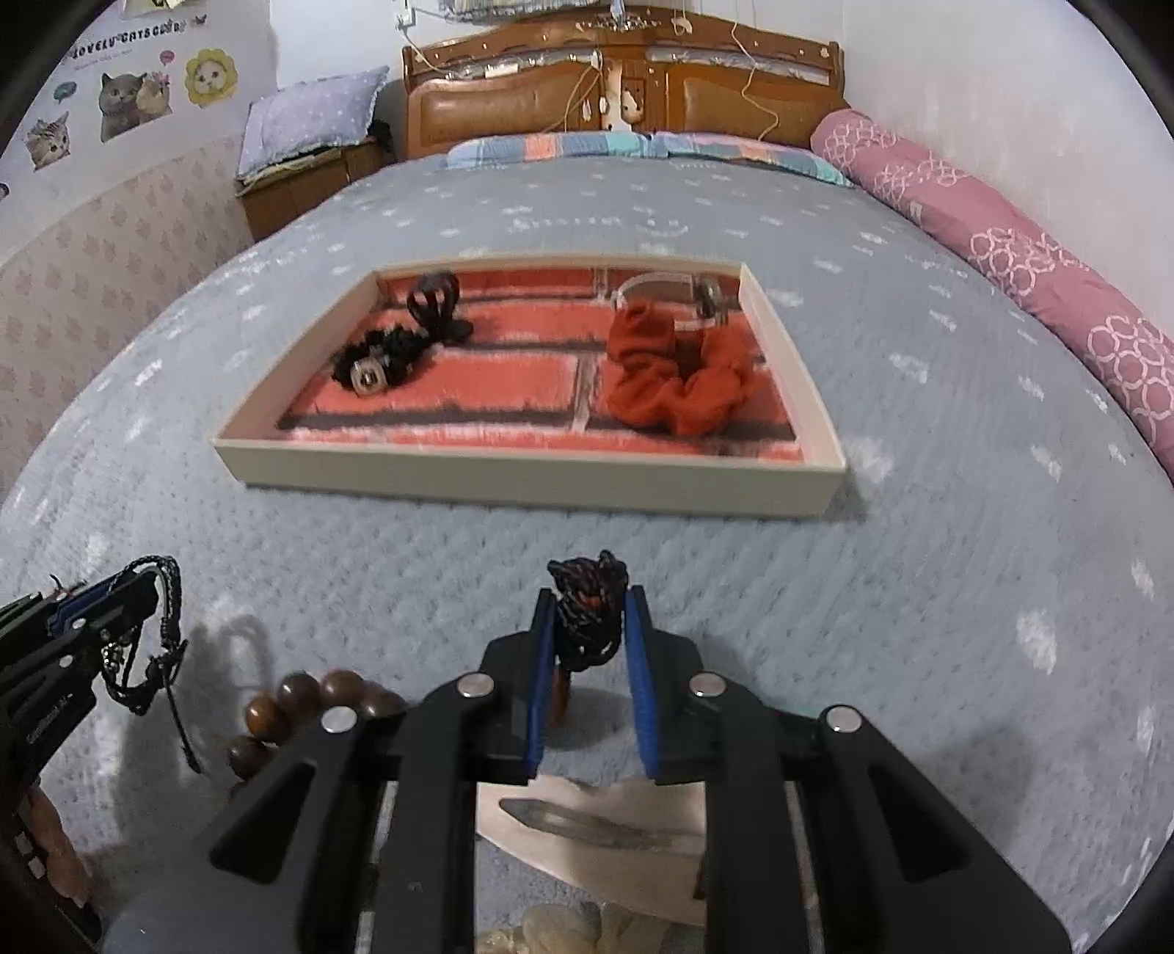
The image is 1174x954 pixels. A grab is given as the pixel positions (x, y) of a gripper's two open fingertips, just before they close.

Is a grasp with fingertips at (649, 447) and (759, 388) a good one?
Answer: Yes

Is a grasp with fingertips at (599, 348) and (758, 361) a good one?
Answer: Yes

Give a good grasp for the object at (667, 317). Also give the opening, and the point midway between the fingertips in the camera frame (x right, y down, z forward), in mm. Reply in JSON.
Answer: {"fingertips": [[594, 360], [762, 385]], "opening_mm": 90, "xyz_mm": [47, -57, 228]}

